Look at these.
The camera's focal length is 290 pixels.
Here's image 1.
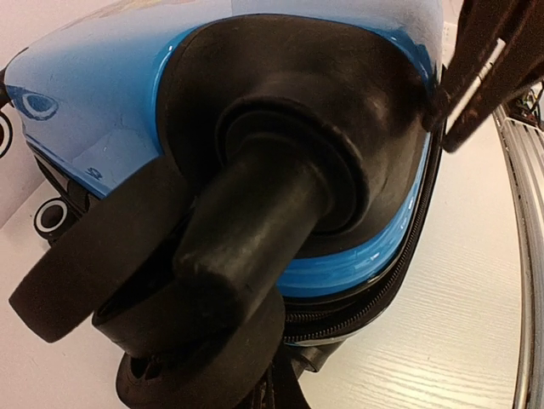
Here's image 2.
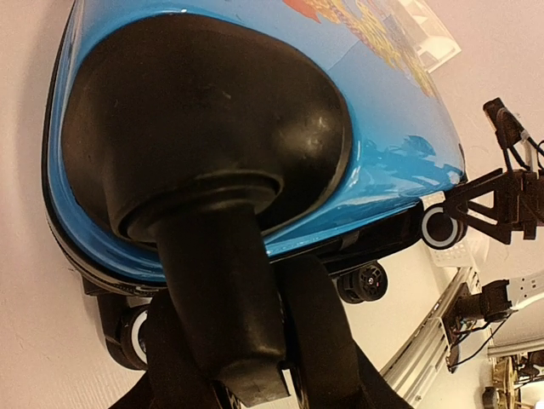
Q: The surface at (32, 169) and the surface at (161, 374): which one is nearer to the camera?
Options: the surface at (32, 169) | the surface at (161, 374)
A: the surface at (161, 374)
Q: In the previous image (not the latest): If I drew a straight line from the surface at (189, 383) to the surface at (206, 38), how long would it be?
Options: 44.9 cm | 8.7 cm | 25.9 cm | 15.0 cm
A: 8.7 cm
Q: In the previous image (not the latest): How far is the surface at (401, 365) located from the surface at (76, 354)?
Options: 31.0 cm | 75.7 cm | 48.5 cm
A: 31.0 cm
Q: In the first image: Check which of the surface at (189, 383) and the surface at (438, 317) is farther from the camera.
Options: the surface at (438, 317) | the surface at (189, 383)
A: the surface at (438, 317)
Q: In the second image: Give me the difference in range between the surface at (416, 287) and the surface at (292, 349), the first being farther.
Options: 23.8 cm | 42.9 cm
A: 42.9 cm
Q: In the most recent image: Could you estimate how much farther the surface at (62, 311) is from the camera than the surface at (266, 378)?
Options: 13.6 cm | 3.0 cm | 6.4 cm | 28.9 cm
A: 13.6 cm
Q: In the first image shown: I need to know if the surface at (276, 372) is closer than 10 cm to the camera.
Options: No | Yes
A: Yes
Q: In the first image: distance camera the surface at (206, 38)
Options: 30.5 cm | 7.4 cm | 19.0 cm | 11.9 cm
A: 7.4 cm
